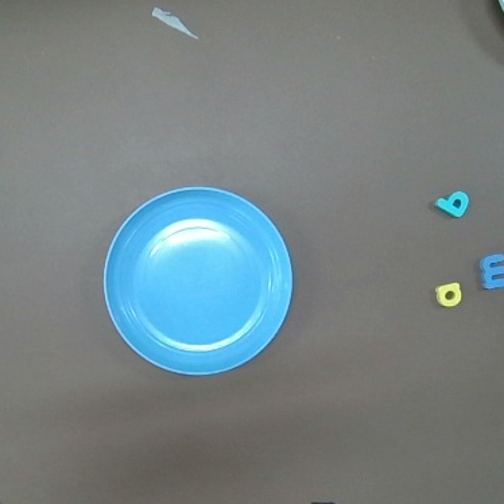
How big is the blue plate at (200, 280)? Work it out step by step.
Real size ≈ 19.6 cm
Opposite edges: (104, 280), (291, 280)
Size in pixels = 291 − 104 = 187 px
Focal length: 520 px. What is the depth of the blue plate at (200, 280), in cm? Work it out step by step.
Depth = focal length × real size ÷ size in pixels = 520 × 19.6 ÷ 187 = 54.5 cm
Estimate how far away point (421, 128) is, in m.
0.555
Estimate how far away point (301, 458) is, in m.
0.594
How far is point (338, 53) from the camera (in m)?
0.545
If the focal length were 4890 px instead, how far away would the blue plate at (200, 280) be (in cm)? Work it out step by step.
Depth = focal length × real size ÷ size in pixels = 4890 × 19.6 ÷ 187 = 512.5 cm
